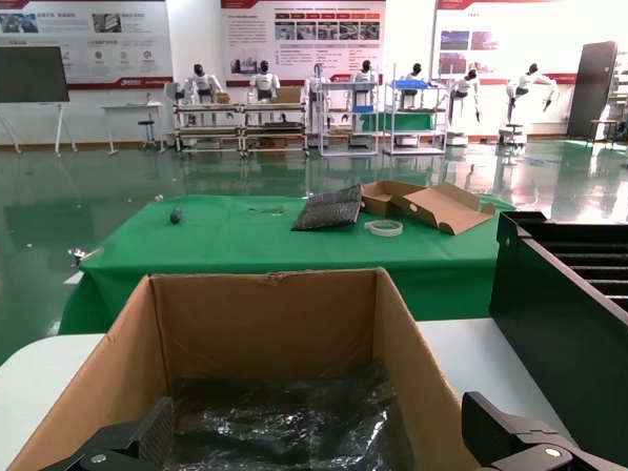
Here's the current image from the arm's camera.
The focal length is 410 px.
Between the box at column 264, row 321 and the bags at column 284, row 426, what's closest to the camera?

The bags

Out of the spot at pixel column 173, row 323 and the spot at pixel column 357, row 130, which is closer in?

The spot at pixel column 173, row 323

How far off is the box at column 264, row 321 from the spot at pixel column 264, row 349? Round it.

Around 4 centimetres

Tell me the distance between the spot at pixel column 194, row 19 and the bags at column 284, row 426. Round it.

Around 826 centimetres

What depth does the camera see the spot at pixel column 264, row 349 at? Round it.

Around 44 centimetres

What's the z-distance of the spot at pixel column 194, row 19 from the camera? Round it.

Around 725 centimetres

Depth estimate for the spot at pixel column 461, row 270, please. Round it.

Around 92 centimetres

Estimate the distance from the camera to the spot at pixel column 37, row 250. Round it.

Around 320 centimetres

